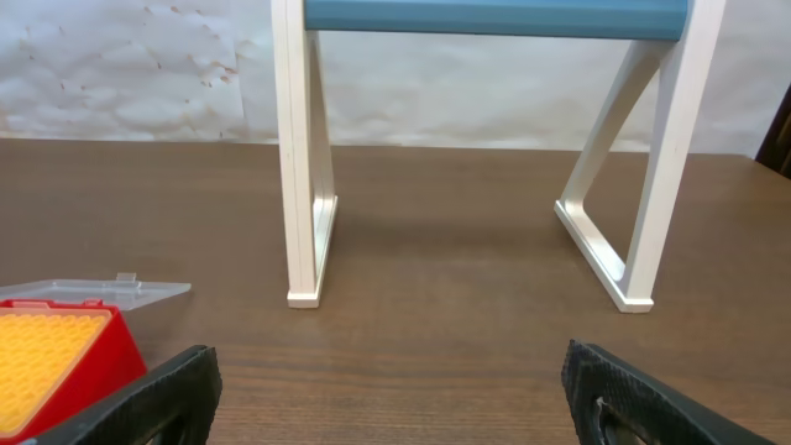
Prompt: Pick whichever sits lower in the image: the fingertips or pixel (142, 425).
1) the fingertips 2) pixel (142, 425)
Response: 2

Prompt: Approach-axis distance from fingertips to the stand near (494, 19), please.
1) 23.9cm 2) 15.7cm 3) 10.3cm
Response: 1

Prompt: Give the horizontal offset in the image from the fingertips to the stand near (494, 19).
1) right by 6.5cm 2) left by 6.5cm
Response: 1

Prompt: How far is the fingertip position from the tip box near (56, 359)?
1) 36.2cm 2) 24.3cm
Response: 2

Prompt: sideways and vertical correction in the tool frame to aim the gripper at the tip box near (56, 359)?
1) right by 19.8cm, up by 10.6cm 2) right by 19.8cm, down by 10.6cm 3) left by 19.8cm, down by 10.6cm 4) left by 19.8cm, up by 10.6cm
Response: 3

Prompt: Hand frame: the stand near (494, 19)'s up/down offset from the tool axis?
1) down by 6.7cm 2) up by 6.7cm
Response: 2

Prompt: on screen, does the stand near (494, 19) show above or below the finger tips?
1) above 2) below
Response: 1

